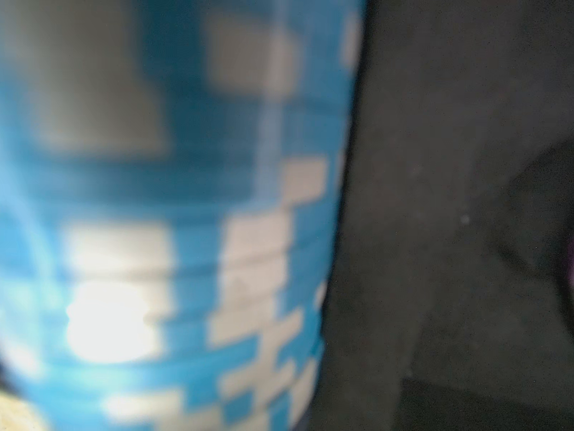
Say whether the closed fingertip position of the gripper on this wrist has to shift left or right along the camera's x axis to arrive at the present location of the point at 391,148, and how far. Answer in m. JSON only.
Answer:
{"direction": "right", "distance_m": 0.028}

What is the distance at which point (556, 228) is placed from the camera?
6.6 cm

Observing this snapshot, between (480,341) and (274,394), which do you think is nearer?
(274,394)

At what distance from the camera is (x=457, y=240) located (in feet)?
0.23

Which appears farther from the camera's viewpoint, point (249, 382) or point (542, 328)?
point (542, 328)

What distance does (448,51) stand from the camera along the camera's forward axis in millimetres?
59

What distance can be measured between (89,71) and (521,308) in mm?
119

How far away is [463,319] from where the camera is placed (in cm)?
7.9

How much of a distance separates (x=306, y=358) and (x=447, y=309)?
5.1 cm

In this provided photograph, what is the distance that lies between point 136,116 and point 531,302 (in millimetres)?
112

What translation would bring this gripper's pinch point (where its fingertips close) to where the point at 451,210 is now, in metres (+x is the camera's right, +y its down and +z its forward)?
(0.046, -0.055, -0.024)

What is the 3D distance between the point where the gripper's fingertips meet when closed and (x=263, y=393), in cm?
4.0

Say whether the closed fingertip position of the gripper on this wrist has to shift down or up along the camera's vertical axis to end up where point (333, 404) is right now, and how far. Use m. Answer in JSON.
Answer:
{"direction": "down", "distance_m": 0.023}

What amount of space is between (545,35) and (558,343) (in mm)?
83

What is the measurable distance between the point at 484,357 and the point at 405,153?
0.07 metres

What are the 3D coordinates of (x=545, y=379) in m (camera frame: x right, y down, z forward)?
(0.088, 0.052, 0.080)

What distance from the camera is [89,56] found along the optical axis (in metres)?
0.04

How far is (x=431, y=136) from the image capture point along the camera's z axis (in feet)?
0.21

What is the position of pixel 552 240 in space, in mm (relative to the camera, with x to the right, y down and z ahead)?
(74, 7, 67)

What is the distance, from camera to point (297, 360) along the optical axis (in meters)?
0.06

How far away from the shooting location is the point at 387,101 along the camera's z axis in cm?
6.5

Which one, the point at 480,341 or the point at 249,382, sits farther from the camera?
the point at 480,341

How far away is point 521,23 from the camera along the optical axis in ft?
0.18

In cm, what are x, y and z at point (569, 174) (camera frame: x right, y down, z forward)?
(7.2, -1.0, 6.1)

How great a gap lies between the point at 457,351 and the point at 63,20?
0.410 feet
